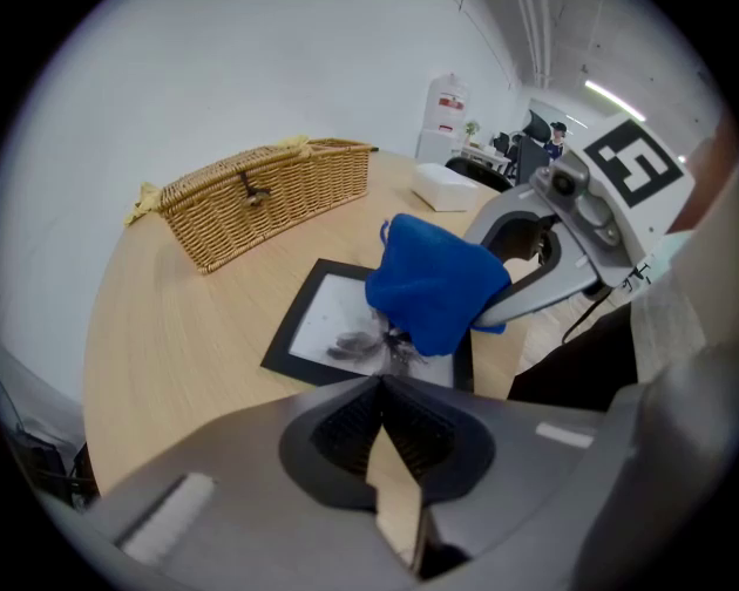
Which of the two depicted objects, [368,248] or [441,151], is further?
[441,151]

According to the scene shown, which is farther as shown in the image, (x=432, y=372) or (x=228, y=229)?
(x=228, y=229)

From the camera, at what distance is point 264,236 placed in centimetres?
20.6

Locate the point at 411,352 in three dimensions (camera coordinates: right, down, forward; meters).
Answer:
(0.032, 0.044, 0.129)

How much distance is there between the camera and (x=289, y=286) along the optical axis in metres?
0.17

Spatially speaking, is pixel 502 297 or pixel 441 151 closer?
pixel 502 297

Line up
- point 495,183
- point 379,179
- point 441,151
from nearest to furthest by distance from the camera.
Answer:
point 379,179
point 495,183
point 441,151

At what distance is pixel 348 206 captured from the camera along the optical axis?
0.899 feet

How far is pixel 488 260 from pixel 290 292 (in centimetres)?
16.8

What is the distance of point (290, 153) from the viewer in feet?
0.54

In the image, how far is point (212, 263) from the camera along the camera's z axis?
0.563 feet

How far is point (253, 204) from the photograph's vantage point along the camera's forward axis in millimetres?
162

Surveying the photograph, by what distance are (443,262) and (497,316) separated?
2.48 inches

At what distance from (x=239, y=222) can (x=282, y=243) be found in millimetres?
57

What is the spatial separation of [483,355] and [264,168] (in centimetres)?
29.1

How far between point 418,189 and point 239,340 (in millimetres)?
365

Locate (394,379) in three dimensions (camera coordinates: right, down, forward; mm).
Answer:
(15, 51, 101)

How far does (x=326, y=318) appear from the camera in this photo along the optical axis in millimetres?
143

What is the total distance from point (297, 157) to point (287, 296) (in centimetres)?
16.8

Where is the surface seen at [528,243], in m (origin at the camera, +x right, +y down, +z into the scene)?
(0.142, -0.047, 0.122)

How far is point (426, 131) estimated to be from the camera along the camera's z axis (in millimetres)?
988

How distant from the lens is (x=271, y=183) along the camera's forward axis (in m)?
0.17

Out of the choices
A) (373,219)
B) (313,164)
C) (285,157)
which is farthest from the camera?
(373,219)
